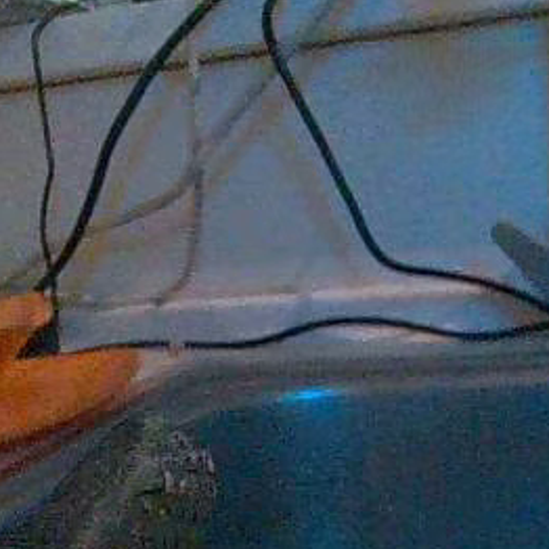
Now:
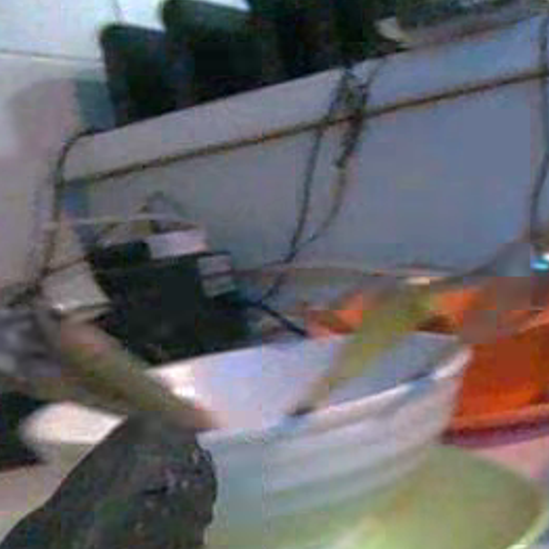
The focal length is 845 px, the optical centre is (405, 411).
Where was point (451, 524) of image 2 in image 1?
out of view
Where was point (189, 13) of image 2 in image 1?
out of view
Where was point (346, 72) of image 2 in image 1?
out of view
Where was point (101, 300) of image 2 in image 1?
out of view
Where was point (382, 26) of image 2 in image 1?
out of view
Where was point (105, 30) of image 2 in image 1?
out of view
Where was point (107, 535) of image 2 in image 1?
on the gripper
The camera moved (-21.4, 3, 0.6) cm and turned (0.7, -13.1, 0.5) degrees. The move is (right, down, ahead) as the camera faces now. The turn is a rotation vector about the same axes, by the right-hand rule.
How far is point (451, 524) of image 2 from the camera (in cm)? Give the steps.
Match in image 1: out of view, so can't triangulate
Depth by eye ~ 31.0 cm
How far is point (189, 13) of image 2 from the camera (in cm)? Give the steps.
Match in image 1: out of view, so can't triangulate
Depth by eye ~ 79.7 cm
